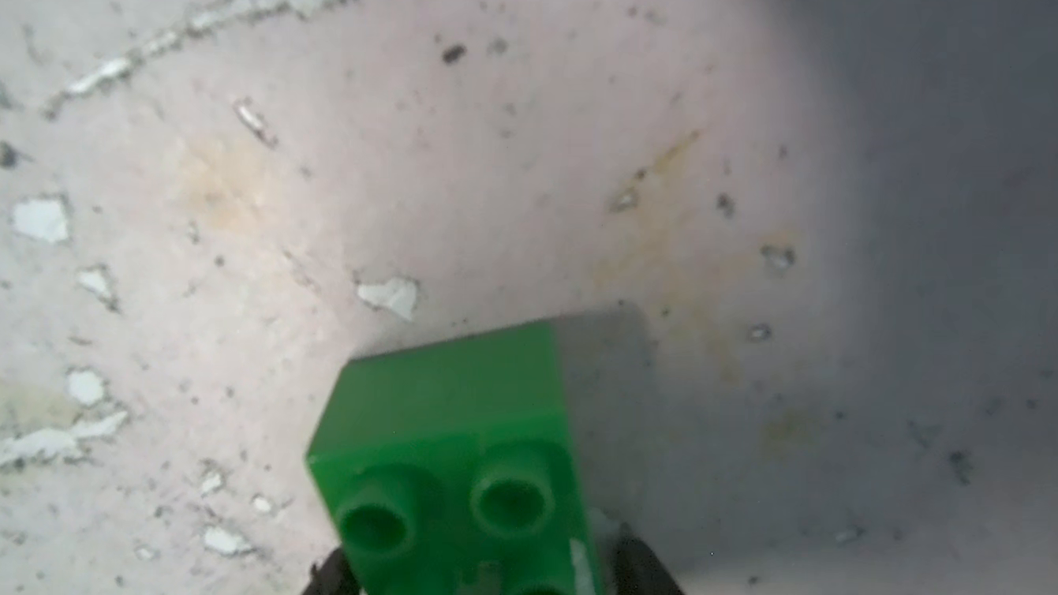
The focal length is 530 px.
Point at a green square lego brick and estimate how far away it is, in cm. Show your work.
Pixel: (443, 469)
Edges: (352, 566), (585, 520)
Size in the image = √((585 - 352)² + (566 - 520)²) = 237 px
Real size ≈ 3.1 cm
Depth = focal length × real size / size in the image = 530 × 3.1 / 237 = 6.9 cm
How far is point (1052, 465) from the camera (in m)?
0.087
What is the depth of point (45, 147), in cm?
7.1
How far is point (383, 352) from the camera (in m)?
0.082
